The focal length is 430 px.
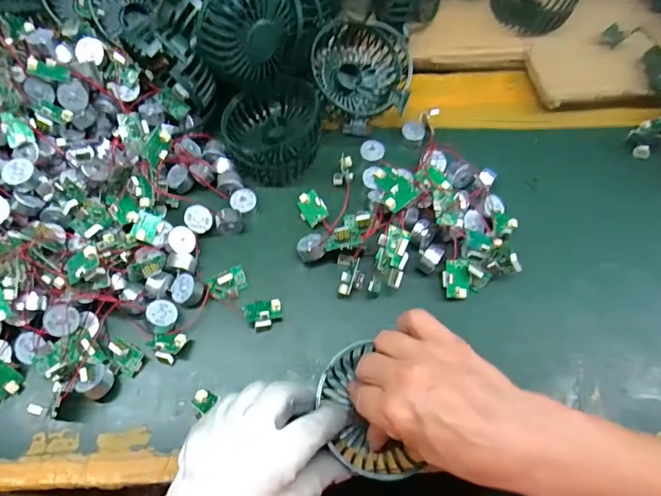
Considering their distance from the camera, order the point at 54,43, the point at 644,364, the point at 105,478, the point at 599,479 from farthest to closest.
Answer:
the point at 54,43 → the point at 644,364 → the point at 105,478 → the point at 599,479

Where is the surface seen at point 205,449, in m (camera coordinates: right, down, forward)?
(-0.073, 0.117, 0.251)

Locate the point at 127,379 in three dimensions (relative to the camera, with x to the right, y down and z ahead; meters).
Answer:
(-0.155, 0.099, 0.324)

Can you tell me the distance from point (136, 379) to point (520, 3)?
565mm

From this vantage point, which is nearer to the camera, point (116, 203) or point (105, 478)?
point (105, 478)

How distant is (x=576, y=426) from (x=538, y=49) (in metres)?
0.413

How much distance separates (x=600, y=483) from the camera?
0.224m

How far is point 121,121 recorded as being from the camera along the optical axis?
0.382 m

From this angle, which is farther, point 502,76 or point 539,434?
point 502,76

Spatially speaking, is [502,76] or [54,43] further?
[502,76]

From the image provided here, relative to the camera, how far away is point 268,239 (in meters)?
0.388

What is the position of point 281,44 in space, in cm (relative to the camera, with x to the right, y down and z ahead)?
(-4.5, -18.4, 39.1)

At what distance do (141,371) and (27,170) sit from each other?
181mm

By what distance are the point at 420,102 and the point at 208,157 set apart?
0.251m

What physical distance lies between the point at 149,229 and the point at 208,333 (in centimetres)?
10.0

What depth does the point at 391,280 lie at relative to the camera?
348 mm

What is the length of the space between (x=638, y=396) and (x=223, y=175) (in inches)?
14.85

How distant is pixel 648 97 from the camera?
1.545 ft

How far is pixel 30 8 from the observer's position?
1.430ft

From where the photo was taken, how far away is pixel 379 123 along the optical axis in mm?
456

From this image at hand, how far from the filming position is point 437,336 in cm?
26.8

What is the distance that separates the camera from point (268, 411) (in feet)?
0.855

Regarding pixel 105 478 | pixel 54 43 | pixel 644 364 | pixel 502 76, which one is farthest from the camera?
pixel 502 76
